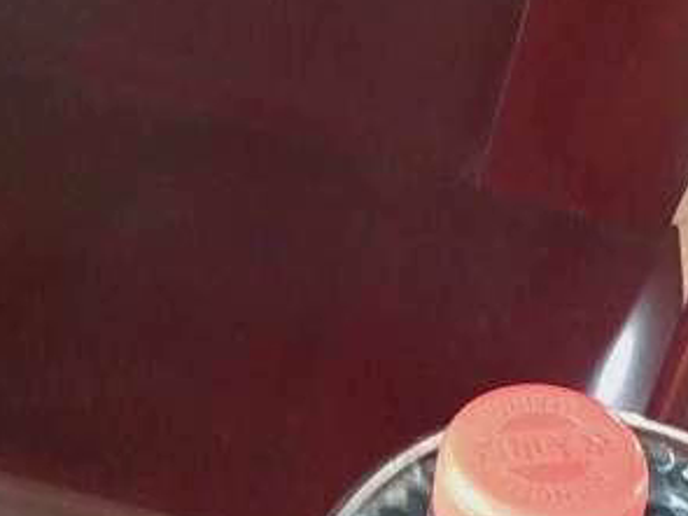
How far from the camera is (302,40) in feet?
2.545

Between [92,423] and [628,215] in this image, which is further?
[628,215]

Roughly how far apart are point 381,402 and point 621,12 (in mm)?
373

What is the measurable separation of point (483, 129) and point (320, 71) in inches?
5.77

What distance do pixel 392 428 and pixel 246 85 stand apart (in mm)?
341

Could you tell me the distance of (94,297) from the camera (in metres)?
0.633

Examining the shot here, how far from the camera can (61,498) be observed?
537 millimetres

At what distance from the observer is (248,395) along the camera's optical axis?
23.47 inches

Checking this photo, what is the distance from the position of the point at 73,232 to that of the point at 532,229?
1.226 feet

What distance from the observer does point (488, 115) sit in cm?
78.9

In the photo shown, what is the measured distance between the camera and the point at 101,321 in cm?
62.1

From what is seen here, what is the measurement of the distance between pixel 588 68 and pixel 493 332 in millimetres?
246

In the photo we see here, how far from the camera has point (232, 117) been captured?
0.777m

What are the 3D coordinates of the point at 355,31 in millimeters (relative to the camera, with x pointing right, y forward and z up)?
(12, 768, 184)

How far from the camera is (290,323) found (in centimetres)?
63.8

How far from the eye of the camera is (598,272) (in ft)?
2.491

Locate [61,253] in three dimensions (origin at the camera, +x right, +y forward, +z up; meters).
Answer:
(-0.189, 0.650, 0.002)

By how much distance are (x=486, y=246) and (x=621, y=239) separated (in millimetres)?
146

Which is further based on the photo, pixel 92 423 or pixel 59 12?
pixel 59 12

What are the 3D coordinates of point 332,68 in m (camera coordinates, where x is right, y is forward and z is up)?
(-0.007, 0.782, 0.156)

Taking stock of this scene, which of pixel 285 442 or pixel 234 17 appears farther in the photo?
pixel 234 17
